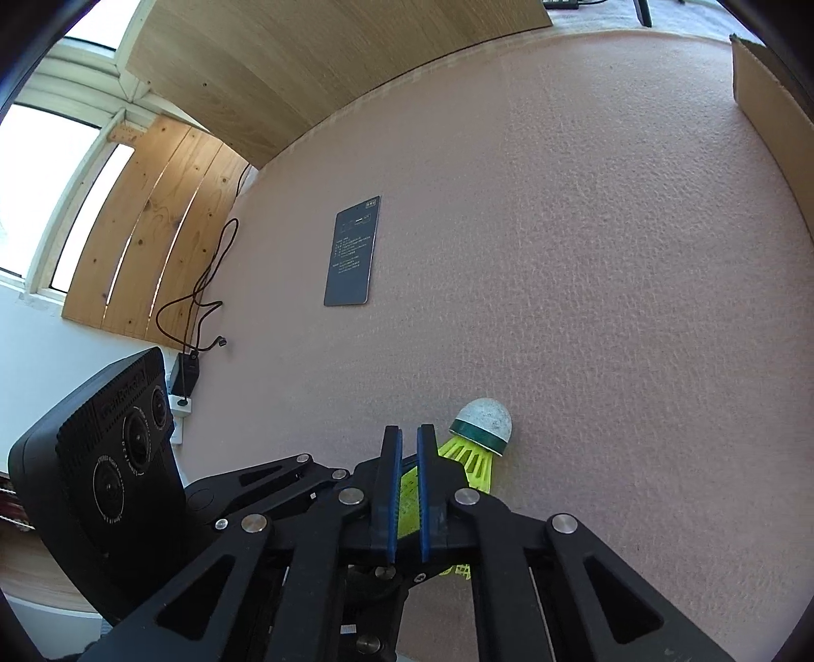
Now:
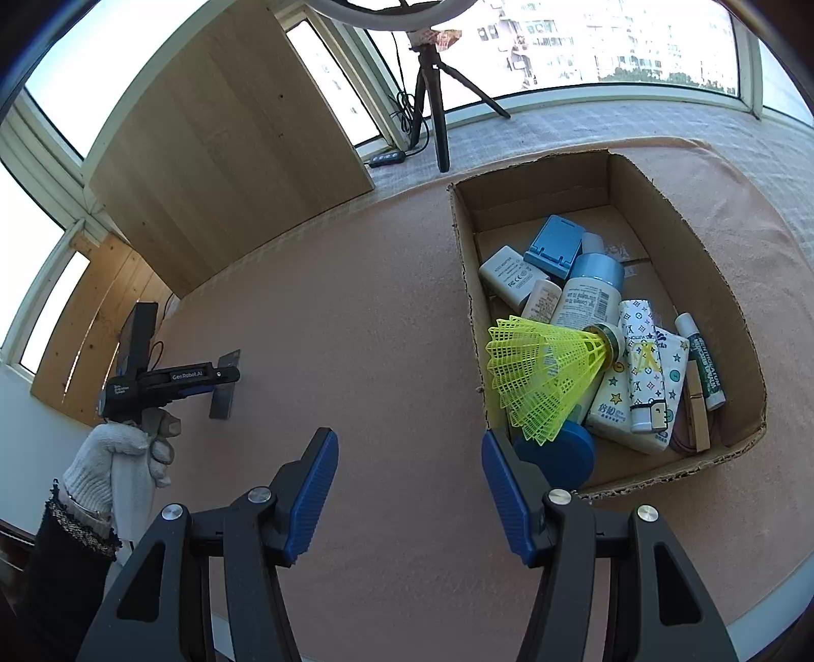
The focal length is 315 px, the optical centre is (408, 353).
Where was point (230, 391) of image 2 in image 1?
[368, 257]
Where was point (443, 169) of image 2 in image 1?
[646, 24]
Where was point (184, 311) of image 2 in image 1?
[266, 180]
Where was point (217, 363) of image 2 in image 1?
[333, 223]
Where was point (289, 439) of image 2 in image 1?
[527, 342]
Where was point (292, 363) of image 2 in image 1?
[509, 206]
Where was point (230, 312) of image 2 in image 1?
[347, 156]
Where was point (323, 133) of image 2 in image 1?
out of view
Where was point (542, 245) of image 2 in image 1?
out of view
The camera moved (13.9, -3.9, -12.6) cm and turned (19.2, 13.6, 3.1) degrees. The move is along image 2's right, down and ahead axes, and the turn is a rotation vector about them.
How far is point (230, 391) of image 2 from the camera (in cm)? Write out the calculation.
In image 1: (368, 257)
Lens distortion: too large to triangulate
Estimated depth ≈ 35.2 cm
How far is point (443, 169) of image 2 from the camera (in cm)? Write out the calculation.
In image 1: (646, 24)
Lens distortion: too large to triangulate
Estimated depth ≈ 38.2 cm
